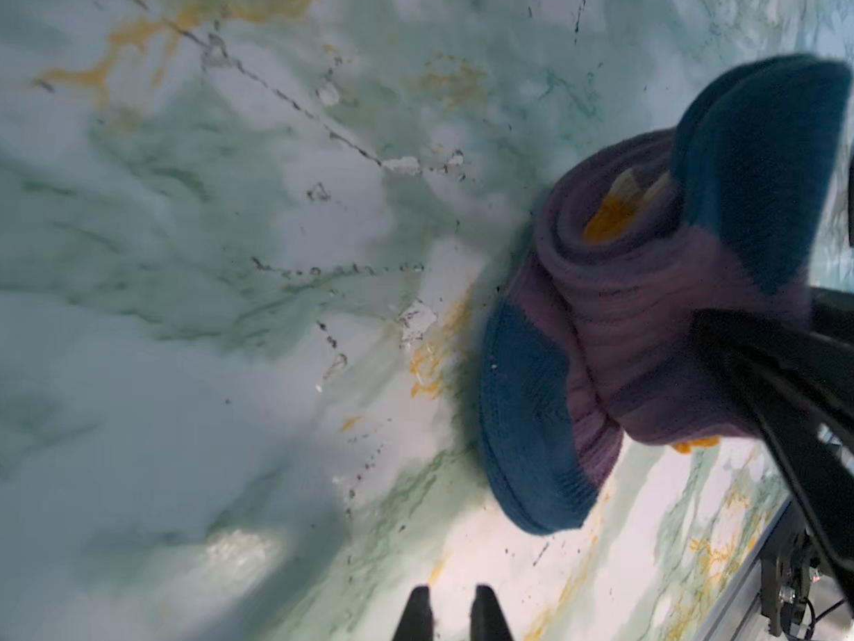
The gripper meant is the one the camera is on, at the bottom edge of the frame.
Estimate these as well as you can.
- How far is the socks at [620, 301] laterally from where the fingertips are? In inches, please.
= 1.8 right
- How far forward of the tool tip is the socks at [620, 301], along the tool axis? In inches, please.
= 2.0
